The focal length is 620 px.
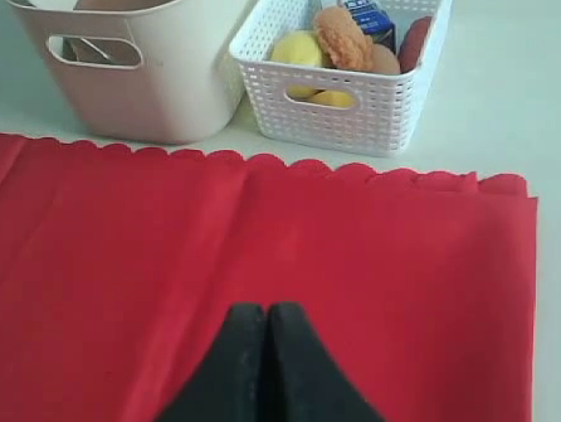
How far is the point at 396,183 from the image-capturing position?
18.74 inches

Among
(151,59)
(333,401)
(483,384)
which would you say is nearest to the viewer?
(333,401)

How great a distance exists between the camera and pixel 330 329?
0.41m

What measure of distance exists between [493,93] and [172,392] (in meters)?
0.35

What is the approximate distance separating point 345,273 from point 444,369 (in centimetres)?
8.9

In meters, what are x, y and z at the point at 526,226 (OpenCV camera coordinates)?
(0.166, 0.010, 0.429)

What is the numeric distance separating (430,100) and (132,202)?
26.6 cm

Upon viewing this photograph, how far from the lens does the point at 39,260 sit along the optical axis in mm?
471

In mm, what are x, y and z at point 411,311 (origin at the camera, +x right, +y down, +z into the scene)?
(84, 64, 405)

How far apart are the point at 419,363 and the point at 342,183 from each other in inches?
6.06

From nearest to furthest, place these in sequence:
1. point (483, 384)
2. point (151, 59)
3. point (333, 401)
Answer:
point (333, 401) → point (483, 384) → point (151, 59)

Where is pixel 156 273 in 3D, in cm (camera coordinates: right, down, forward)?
(-9.0, 4.5, 44.9)

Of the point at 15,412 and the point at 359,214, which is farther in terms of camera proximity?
the point at 359,214

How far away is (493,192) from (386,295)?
11.6 cm

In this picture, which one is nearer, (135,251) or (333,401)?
(333,401)

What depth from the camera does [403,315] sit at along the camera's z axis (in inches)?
15.91

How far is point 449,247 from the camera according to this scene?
43.0cm

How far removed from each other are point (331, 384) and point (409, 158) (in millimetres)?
423

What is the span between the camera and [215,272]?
0.44m

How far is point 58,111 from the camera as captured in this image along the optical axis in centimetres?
59.1

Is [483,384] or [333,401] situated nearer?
[333,401]

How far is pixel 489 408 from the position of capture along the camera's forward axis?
1.185ft

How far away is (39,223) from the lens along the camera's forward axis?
49.6 centimetres
